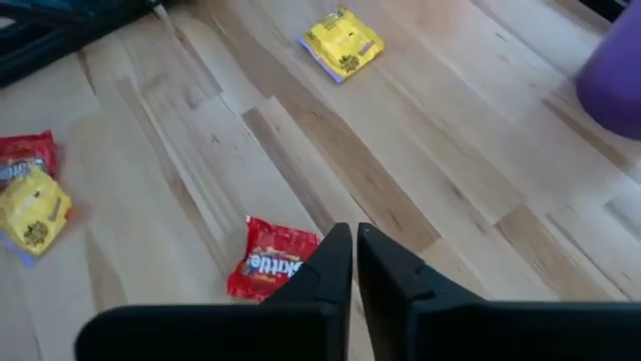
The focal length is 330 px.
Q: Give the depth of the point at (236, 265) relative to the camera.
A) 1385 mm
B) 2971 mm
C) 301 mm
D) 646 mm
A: C
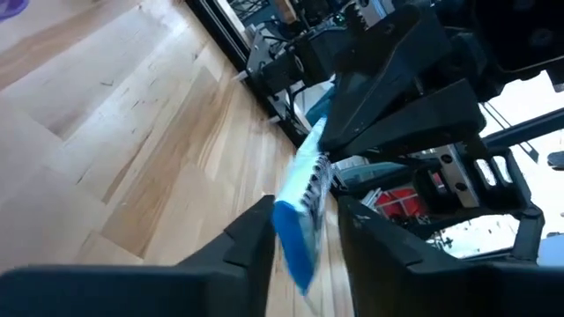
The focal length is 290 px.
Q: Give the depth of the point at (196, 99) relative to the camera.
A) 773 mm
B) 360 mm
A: B
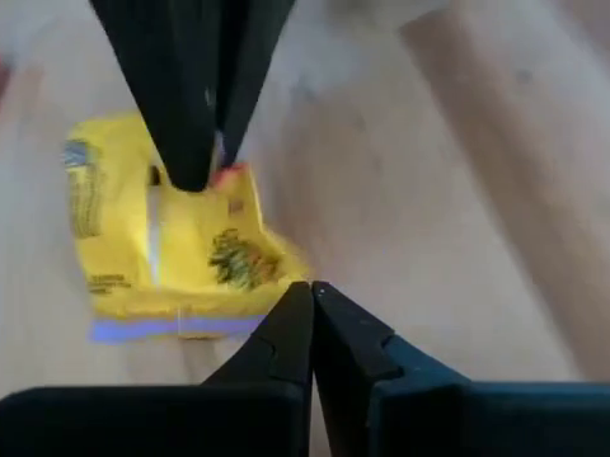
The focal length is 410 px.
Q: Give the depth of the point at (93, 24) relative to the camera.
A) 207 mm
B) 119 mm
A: A
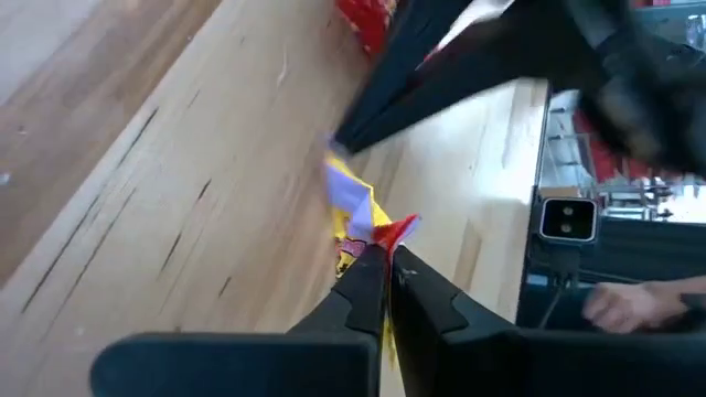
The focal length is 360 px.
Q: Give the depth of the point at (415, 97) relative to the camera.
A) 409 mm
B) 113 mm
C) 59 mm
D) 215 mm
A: B
